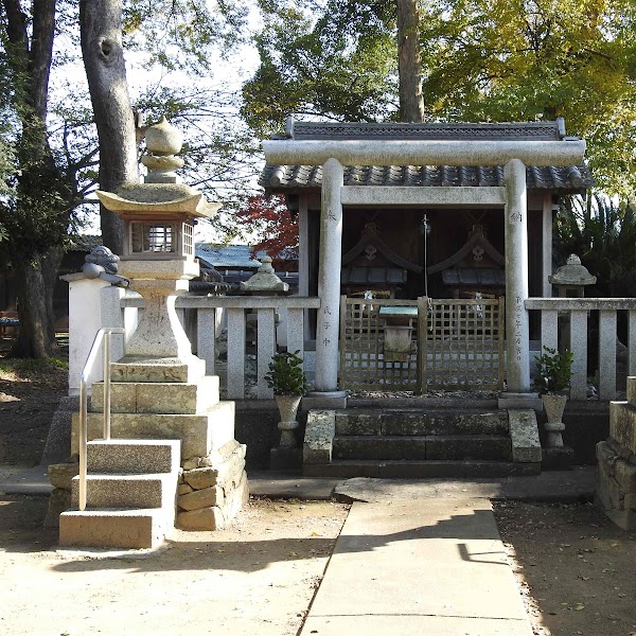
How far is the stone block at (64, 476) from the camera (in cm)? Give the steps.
Edges: (47, 473), (78, 473)
True size ~ 22.4 cm
Size in the image = 78 - 47 = 31 px
Focal length ~ 770 px
Depth = focal length * true size / size in the image = 770 * 22.4 / 31 = 556.4 cm
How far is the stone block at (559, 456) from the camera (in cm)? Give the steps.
Edges: (542, 458), (574, 458)
True size ~ 32.4 cm
Size in the image = 574 - 542 = 32 px
Depth = focal length * true size / size in the image = 770 * 32.4 / 32 = 779.6 cm
